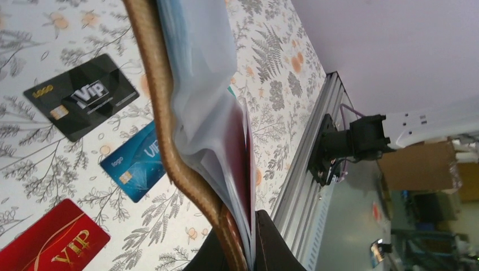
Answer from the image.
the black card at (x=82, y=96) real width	5.3 centimeters
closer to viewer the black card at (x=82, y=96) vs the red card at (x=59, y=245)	The red card
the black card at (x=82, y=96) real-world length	8.2 centimeters
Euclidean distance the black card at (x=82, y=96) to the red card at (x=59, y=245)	12.8 centimeters
